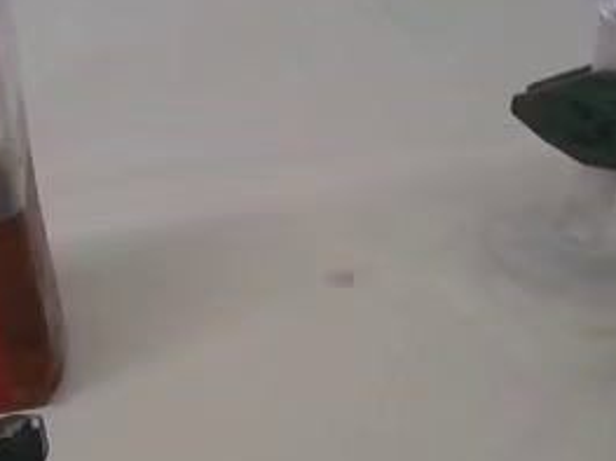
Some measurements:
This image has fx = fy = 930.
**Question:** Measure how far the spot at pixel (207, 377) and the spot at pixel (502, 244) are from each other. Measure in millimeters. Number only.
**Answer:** 132

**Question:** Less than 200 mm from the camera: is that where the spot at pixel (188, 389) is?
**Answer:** no

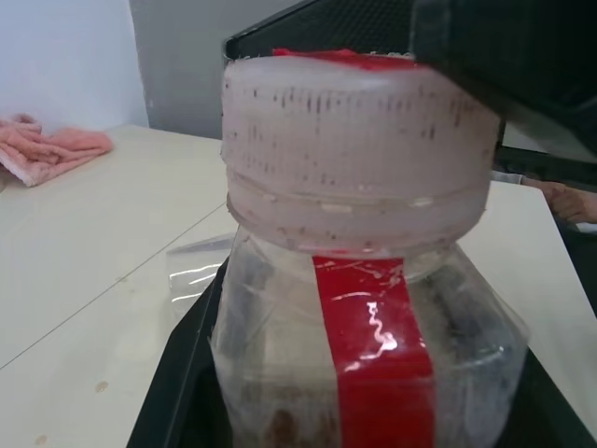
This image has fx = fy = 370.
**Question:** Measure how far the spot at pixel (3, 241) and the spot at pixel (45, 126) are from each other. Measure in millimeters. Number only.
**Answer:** 320

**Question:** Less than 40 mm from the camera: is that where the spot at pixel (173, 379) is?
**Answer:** no

